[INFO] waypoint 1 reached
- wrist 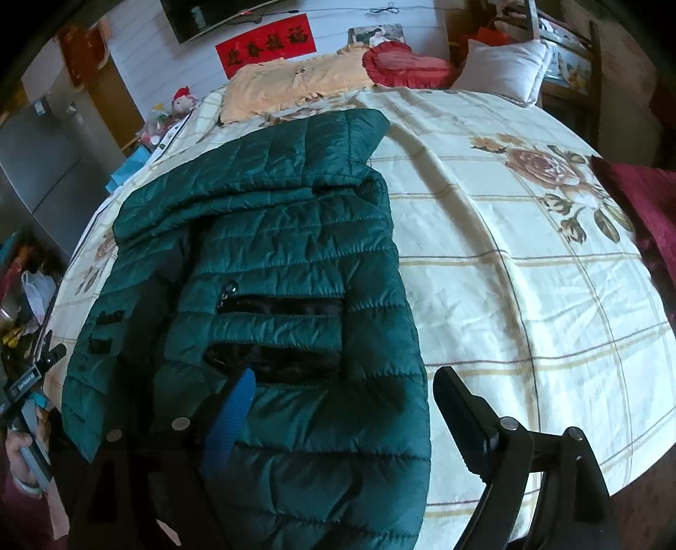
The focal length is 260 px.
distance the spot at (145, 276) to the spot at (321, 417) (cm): 27.3
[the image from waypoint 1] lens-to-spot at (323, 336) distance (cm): 16.9
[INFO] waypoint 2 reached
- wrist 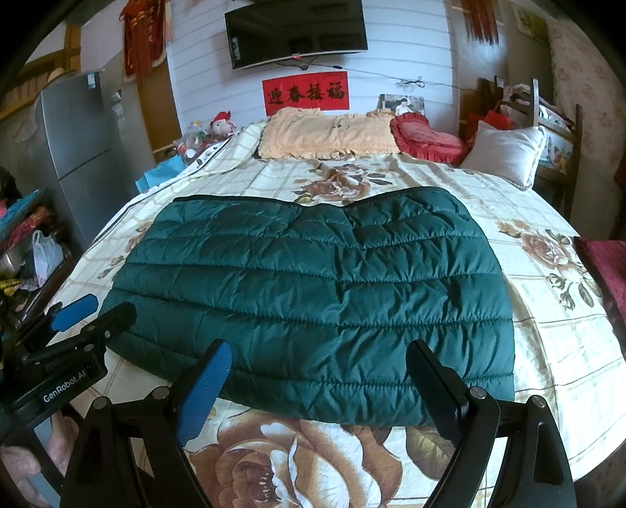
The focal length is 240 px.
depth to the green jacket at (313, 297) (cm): 18.4
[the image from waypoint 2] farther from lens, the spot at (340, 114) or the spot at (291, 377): spot at (340, 114)
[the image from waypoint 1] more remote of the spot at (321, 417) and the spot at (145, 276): spot at (145, 276)
